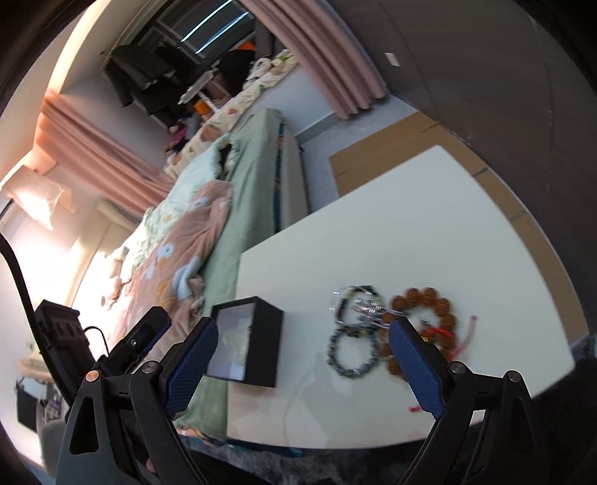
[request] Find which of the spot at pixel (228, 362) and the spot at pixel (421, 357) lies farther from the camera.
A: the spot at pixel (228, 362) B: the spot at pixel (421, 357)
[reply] A
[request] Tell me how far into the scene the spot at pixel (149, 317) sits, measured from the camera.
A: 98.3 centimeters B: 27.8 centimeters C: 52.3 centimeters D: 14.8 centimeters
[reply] D
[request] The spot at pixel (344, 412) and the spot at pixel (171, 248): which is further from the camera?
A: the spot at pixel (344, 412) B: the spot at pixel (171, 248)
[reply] B
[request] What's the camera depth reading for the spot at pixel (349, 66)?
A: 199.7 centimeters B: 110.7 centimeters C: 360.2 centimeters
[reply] B
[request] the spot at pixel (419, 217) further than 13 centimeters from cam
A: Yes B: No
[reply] A
